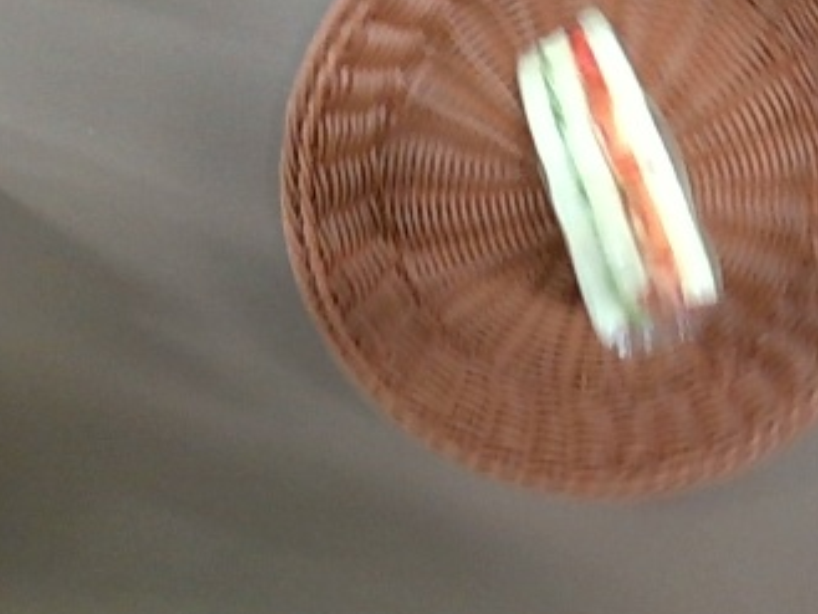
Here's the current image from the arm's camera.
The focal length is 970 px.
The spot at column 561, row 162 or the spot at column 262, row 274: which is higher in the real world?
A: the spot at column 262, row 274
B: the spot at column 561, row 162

B

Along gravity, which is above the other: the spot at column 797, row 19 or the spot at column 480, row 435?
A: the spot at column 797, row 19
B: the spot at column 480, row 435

B

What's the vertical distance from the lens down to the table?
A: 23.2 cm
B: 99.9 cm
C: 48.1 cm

C

